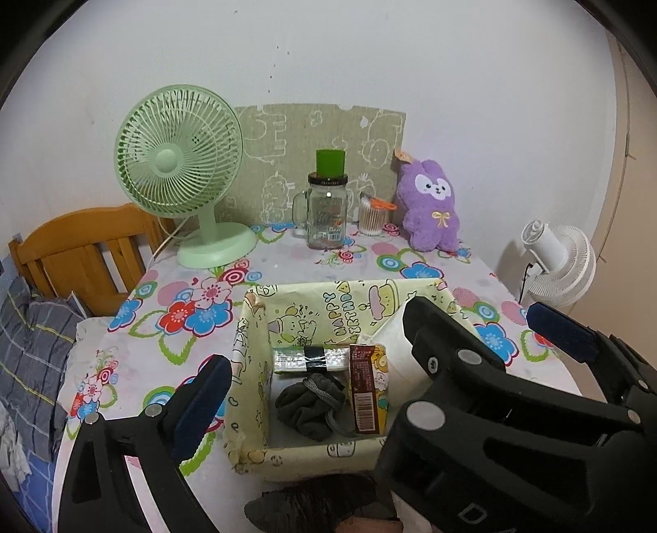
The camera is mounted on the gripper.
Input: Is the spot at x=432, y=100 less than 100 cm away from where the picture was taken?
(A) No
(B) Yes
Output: (B) Yes
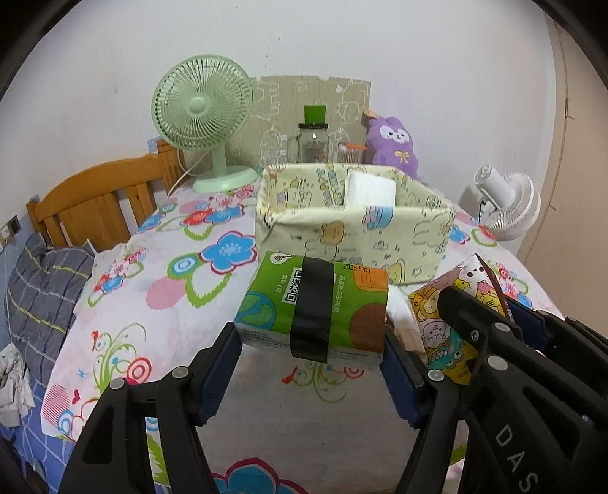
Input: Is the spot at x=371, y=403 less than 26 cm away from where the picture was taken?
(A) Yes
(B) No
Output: (A) Yes
